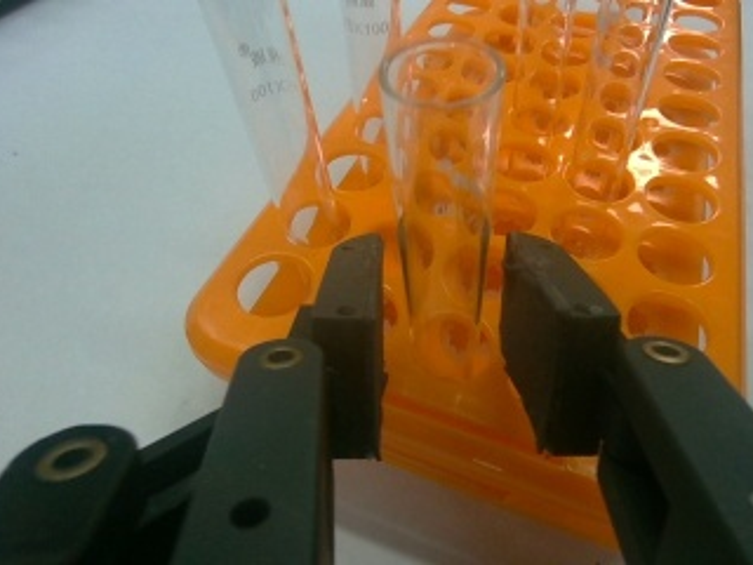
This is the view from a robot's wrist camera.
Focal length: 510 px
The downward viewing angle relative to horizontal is 53°.
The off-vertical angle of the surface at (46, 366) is 90°.
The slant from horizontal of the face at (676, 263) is 20°.
